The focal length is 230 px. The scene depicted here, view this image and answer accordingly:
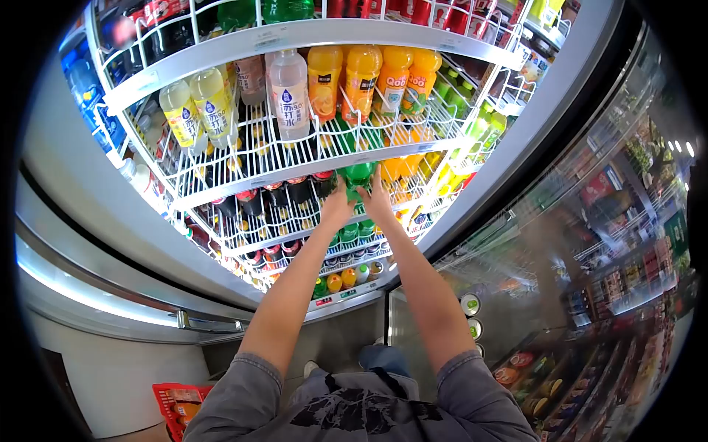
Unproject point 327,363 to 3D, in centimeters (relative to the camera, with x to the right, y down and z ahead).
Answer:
(-23.4, 104.0, 135.7)

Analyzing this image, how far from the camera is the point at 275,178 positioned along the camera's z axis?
1.252ft

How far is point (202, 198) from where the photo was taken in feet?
1.147

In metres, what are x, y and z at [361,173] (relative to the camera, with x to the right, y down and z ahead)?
(0.002, -0.103, 0.535)

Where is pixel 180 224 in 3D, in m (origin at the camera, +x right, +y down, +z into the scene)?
(-0.404, 0.018, 0.393)

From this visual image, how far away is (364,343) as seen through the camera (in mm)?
1375

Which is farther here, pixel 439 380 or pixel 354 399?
pixel 354 399

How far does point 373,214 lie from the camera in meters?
0.504

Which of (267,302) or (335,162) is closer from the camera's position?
(267,302)

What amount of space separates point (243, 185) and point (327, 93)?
0.233 meters

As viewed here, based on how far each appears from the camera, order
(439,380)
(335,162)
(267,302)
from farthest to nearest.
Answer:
(335,162)
(267,302)
(439,380)

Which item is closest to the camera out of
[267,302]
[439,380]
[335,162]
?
[439,380]

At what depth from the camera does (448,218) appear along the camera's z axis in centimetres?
62.0

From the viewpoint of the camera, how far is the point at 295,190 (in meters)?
0.616

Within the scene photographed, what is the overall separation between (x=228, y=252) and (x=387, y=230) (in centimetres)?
49.2

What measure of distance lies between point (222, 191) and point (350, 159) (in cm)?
24.3

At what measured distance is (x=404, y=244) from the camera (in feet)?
1.423

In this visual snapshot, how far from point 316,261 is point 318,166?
17.3 centimetres

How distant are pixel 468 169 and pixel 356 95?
438 millimetres

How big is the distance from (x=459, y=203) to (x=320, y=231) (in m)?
0.374

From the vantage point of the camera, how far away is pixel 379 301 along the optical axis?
4.647ft

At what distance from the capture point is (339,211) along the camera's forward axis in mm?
485
